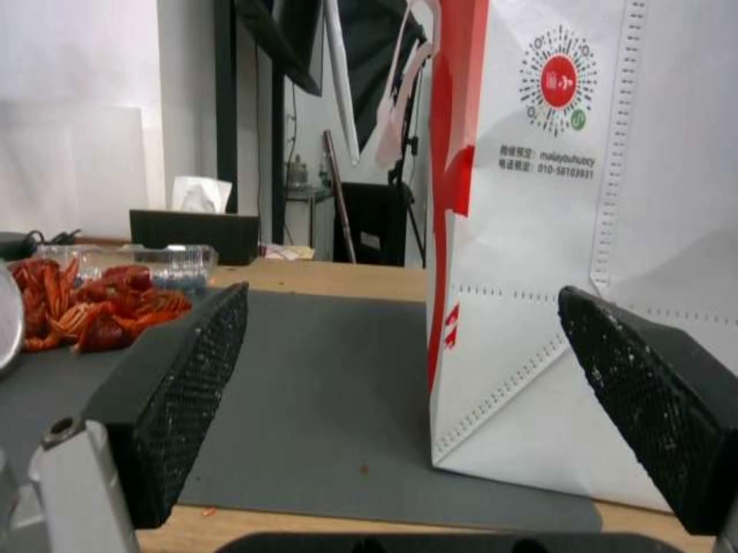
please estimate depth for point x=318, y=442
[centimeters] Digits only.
29
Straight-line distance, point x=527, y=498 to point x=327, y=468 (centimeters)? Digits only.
14
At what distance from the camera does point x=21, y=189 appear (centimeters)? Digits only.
84
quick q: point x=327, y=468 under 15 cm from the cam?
No
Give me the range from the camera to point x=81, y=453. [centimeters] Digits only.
7
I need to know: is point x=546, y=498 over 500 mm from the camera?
No
